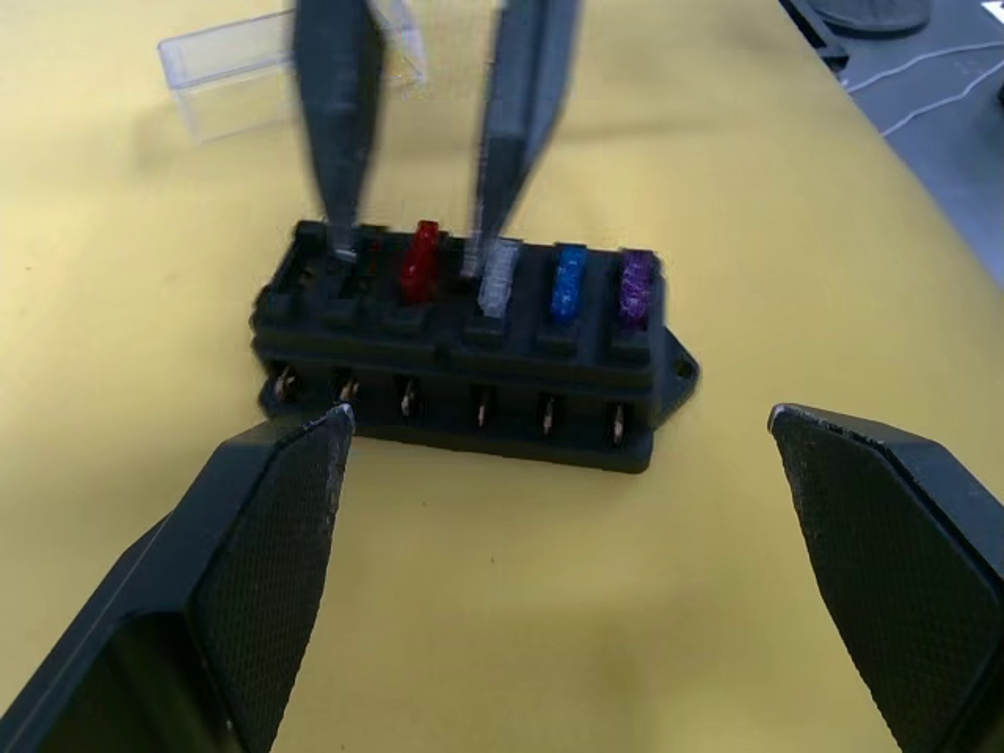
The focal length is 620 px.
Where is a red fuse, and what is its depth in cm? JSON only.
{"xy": [419, 262], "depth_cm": 14.7}
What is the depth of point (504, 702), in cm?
12.0
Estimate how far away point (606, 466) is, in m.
0.15
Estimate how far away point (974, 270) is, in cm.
18.9
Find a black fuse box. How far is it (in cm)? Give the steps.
Position in the image: (436, 375)
Opposite edges: (253, 315), (697, 372)
Apparent size = sqrt((697 - 253)^2 + (372 - 315)^2) = 448 px
Real size: about 11.3 cm
Depth = focal length * real size / apparent size = 620 * 11.3 / 448 = 15.6 cm
